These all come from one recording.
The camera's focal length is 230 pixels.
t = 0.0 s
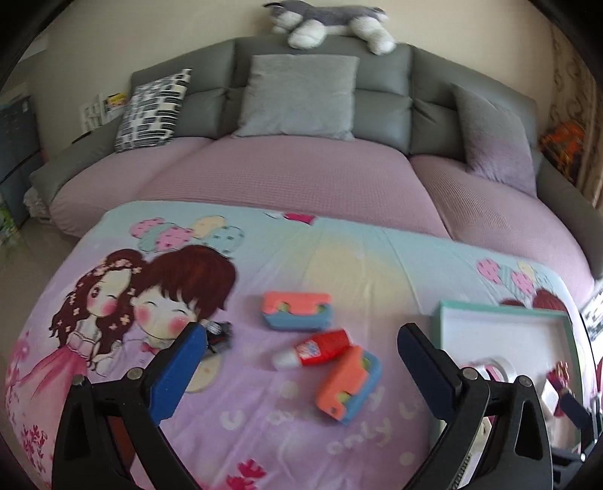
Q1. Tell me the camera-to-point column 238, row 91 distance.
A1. Depth: 779 millimetres.

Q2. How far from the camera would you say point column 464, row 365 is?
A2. It's about 187 millimetres away.

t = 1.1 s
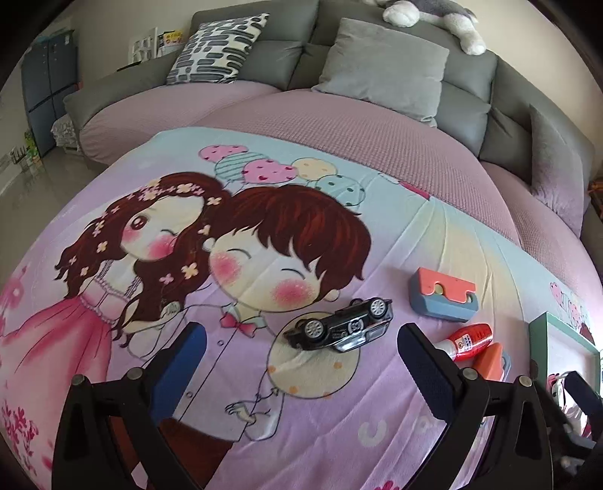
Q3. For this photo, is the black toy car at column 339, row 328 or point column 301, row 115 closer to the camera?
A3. It's the black toy car at column 339, row 328.

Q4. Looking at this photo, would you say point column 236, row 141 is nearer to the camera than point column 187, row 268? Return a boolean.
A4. False

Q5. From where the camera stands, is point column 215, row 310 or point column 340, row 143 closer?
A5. Pretty sure it's point column 215, row 310.

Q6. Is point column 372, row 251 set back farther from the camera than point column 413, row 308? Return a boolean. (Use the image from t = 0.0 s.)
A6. True

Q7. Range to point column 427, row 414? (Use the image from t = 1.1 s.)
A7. 122 millimetres or so.

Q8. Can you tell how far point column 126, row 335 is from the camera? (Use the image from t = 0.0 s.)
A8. It's roughly 208 millimetres from the lens.

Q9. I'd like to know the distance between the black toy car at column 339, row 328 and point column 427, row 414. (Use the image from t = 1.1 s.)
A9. I get 101 millimetres.

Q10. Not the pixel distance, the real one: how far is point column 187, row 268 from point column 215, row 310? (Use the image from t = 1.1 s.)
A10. Around 43 millimetres.

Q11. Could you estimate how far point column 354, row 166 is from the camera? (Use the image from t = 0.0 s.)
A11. The depth is 527 millimetres.

